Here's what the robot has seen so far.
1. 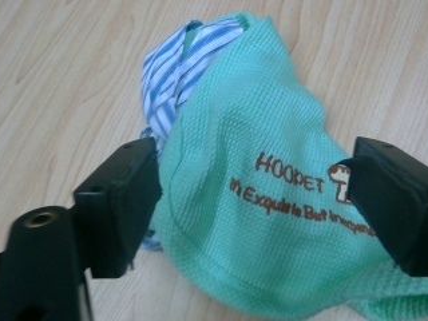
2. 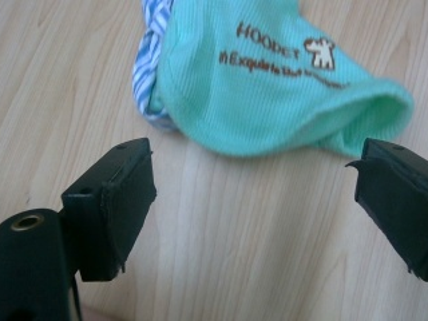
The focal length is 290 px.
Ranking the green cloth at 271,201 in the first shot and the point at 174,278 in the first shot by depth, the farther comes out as the point at 174,278 in the first shot.
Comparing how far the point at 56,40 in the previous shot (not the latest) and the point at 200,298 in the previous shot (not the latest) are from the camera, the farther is the point at 56,40 in the previous shot (not the latest).
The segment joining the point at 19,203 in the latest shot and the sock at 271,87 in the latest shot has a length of 0.214 meters.
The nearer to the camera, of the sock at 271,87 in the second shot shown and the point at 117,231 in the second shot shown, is the point at 117,231 in the second shot shown.
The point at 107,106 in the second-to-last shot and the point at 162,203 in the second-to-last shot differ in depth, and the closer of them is the point at 162,203 in the second-to-last shot.
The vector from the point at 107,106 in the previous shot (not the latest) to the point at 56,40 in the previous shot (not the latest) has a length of 0.077 meters.
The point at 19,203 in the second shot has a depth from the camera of 0.238 meters.
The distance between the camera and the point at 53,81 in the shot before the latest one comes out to 0.227 meters.
